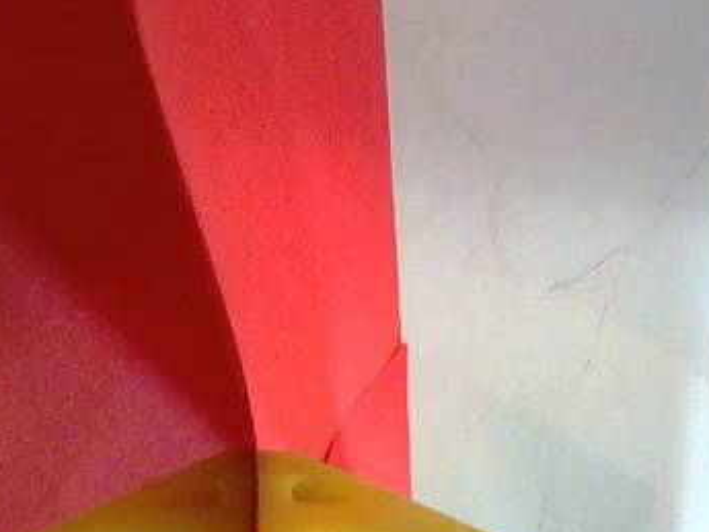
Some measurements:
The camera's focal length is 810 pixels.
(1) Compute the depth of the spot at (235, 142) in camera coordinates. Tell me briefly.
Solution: It's roughly 121 mm from the lens.
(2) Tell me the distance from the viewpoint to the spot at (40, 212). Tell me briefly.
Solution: Maybe 102 mm.
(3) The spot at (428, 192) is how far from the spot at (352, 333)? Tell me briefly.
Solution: Estimated: 32 mm.
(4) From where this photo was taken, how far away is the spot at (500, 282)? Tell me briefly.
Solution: 198 mm or so.
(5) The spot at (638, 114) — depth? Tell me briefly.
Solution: 215 mm.
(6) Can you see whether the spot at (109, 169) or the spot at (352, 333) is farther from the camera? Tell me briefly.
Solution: Probably the spot at (352, 333).
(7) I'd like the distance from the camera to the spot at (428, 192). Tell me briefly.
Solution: Roughly 165 mm from the viewpoint.
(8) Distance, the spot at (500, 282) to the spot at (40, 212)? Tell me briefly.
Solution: Around 122 mm.
